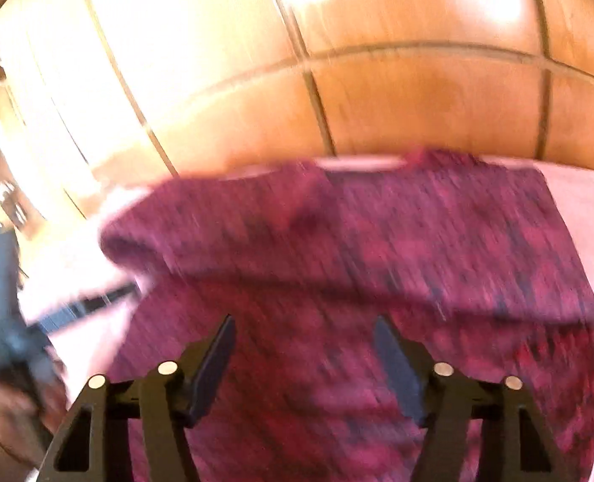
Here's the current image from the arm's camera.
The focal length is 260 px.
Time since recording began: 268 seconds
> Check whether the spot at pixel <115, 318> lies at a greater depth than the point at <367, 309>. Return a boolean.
true
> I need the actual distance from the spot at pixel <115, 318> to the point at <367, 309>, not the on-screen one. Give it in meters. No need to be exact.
around 0.28 m
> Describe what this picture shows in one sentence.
A robot gripper is held over a bed covered with patterned dark red cloth, with a padded orange-brown headboard behind it and part of another gripper at the left.
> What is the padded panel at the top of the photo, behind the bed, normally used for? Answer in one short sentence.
It is a headboard, used to support a person's back when they sit up in bed.
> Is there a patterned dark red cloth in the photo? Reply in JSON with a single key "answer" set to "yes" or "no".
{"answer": "yes"}
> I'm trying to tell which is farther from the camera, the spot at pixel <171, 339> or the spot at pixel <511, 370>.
the spot at pixel <171, 339>
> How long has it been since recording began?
268 seconds
